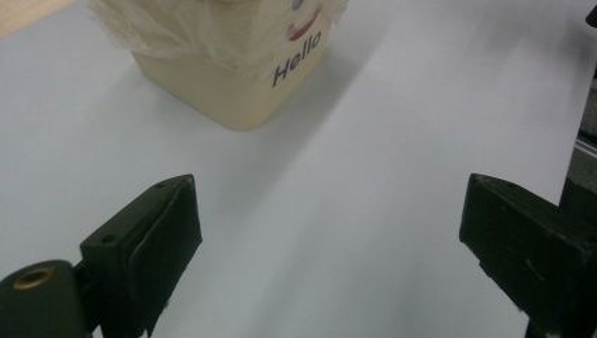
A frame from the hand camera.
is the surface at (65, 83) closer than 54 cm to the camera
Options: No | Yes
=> Yes
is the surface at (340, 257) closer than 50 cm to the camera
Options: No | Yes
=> Yes
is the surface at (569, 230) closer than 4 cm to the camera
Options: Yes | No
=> No
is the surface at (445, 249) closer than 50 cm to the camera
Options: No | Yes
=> Yes
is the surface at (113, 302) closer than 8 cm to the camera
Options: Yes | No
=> Yes
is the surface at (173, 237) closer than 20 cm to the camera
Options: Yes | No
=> Yes
